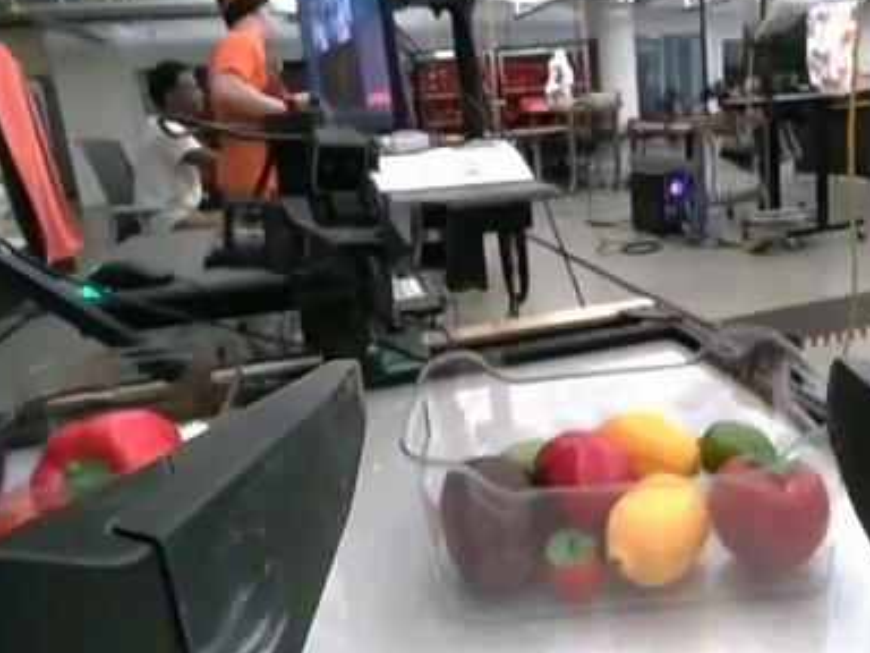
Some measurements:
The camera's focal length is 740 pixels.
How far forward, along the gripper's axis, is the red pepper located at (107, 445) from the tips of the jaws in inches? 10.1 inches
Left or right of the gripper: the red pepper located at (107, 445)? left
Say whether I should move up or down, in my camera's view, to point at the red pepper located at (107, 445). down
